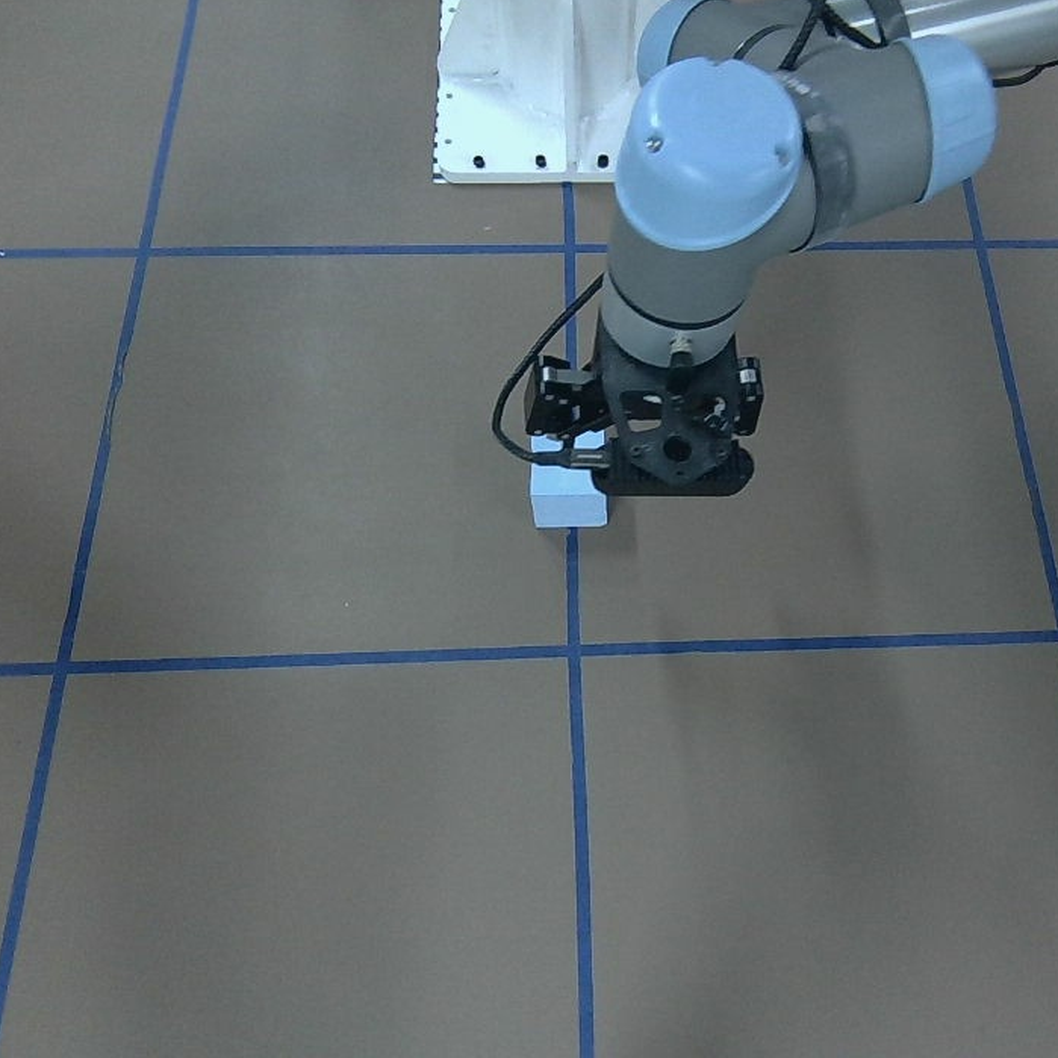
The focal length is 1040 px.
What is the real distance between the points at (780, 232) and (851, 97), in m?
0.068
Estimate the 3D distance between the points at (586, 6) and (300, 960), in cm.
81.0
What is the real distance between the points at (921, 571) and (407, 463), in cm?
44.4
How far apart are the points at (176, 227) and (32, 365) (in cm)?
18.1
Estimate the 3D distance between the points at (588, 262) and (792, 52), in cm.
49.0
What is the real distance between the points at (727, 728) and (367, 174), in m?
0.637
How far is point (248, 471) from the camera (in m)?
0.886
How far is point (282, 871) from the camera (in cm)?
75.7
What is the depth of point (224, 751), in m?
0.788
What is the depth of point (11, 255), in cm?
96.3
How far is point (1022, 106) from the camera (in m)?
1.106
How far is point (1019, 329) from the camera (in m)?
0.984
